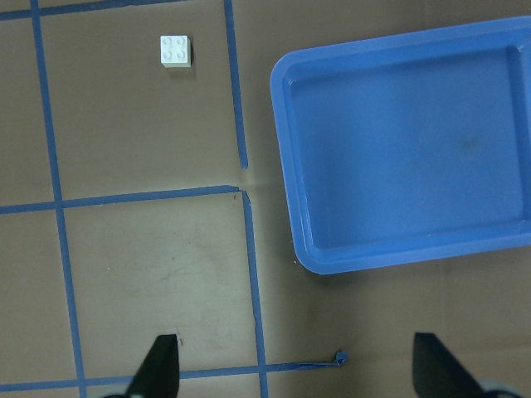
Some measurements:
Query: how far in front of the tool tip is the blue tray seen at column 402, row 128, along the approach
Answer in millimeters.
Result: 333 millimeters
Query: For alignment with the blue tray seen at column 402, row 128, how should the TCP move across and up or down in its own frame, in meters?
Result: right by 0.157 meters, up by 0.113 meters
